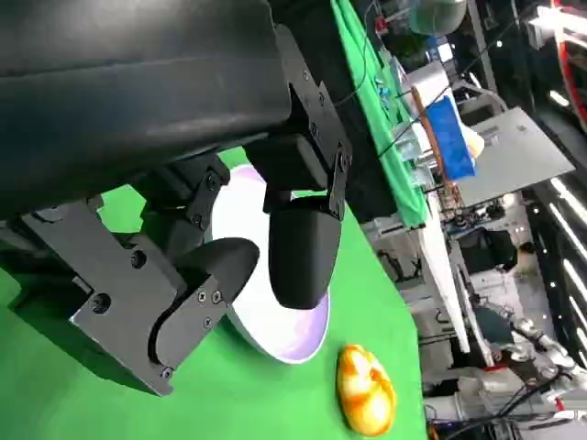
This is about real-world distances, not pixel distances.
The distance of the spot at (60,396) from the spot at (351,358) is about 332 mm.
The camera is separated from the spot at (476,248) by 3065 mm.
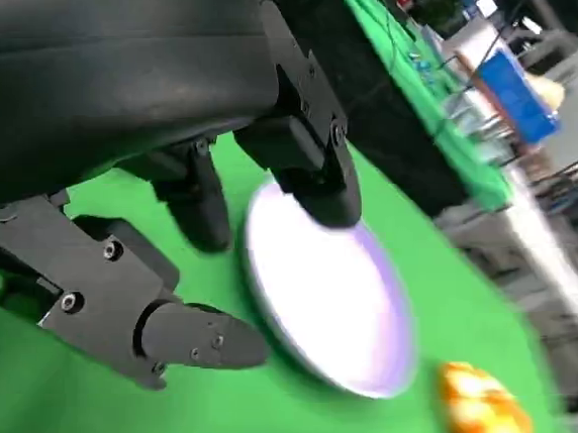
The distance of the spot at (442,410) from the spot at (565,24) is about 5576 mm.
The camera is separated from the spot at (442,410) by 385 mm.
